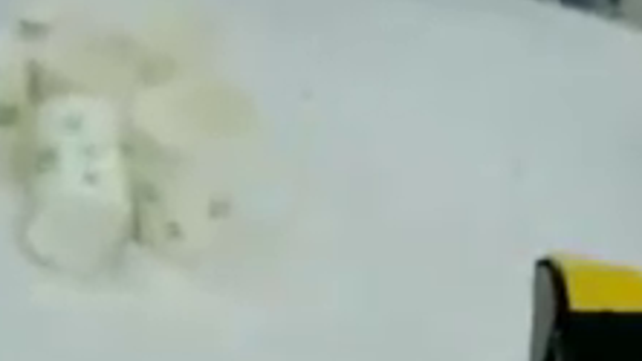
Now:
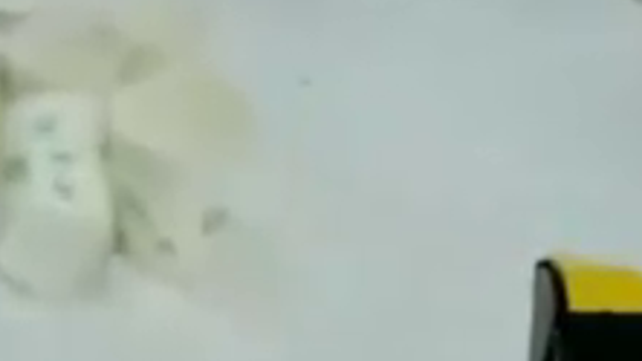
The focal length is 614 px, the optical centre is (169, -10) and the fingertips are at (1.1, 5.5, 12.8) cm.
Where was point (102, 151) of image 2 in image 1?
[123, 147]
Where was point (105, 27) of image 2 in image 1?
[123, 37]
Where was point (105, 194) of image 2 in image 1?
[125, 186]
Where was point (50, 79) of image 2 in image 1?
[77, 82]
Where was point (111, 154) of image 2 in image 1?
[131, 150]
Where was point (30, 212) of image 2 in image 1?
[59, 199]
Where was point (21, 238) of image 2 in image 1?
[51, 221]
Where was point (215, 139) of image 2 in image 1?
[227, 141]
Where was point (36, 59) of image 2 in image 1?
[64, 64]
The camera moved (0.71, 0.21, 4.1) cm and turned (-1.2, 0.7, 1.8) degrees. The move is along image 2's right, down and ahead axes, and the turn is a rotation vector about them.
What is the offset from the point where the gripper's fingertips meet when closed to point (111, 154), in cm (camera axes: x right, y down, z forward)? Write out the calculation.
Match in image 1: (131, 150)
Lens distortion: too large to triangulate
Estimated depth ≈ 27.0 cm
Right of the camera ≈ -2.6 cm
Down from the camera ≈ 7.4 cm
From the fingertips = (right, down, depth) − fingertips = (-2.6, 7.4, 27.0) − (1.1, 5.5, 12.8) = (-3.7, 1.9, 14.2) cm
Would the fingertips close on that exact spot? no
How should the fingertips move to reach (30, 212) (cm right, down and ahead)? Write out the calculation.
Match in image 1: (59, 199)
Lens distortion: too large to triangulate
Estimated depth ≈ 25.3 cm
Right of the camera ≈ -6.1 cm
Down from the camera ≈ 9.8 cm
From the fingertips = (right, down, depth) − fingertips = (-6.1, 9.8, 25.3) − (1.1, 5.5, 12.8) = (-7.2, 4.3, 12.5) cm
Would the fingertips close on that exact spot? no
